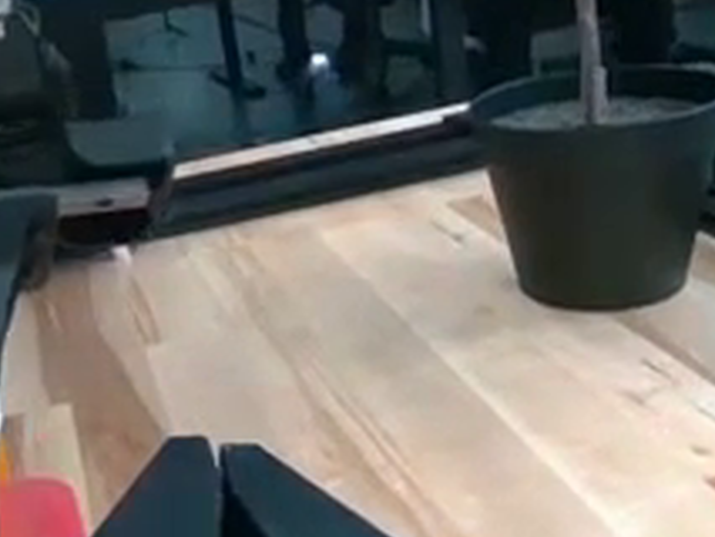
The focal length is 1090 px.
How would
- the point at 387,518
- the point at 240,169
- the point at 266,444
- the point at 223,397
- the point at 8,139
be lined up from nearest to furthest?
the point at 8,139 < the point at 387,518 < the point at 266,444 < the point at 223,397 < the point at 240,169

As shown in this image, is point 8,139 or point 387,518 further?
point 387,518

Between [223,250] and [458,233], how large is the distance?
155 mm

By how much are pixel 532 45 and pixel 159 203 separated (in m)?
3.23

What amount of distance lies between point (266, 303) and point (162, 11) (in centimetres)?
79.0

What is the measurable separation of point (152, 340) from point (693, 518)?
0.31m

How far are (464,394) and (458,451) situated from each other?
51 millimetres

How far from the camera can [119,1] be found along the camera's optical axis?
1.30 metres

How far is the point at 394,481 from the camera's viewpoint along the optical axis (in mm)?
449

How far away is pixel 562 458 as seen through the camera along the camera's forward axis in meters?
0.46

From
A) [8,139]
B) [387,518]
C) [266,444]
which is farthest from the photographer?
[266,444]

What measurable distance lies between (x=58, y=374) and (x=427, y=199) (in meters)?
0.31

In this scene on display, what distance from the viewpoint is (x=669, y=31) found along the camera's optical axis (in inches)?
146.72

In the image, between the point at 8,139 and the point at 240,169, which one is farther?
the point at 240,169

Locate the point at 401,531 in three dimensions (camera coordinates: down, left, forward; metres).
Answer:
(0.099, -0.015, 0.416)

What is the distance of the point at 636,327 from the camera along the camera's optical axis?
563 mm

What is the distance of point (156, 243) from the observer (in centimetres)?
77.0

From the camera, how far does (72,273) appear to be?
729mm

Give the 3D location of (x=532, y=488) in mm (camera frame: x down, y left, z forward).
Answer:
(85, -64, 438)

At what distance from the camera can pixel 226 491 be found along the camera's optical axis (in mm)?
89

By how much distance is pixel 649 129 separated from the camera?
1.756ft

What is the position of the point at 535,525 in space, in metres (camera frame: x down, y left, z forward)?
(0.094, -0.063, 0.416)
